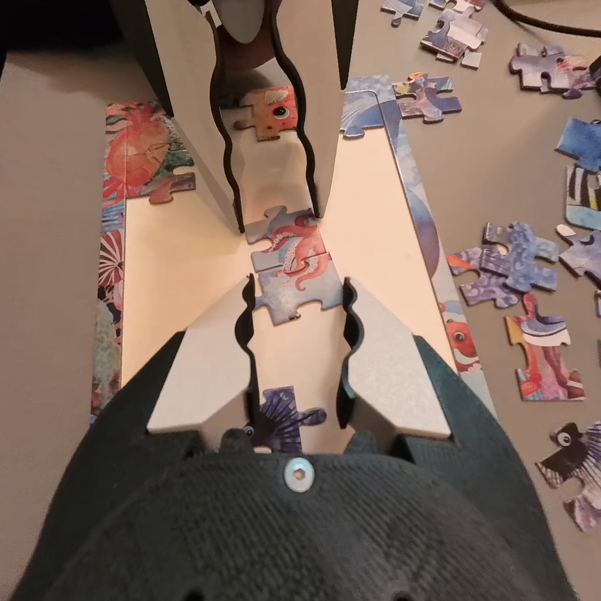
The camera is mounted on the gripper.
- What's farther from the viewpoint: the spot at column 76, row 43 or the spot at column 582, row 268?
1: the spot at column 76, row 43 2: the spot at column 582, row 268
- 1
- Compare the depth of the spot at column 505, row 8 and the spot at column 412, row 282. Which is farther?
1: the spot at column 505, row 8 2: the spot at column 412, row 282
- 1
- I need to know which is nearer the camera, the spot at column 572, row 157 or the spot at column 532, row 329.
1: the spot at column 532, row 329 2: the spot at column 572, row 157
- 1
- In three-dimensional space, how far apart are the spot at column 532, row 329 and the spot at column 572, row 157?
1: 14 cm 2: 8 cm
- 1
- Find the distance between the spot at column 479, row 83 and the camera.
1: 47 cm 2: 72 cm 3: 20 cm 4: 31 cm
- 3
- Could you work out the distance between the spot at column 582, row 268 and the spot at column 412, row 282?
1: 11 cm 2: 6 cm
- 1
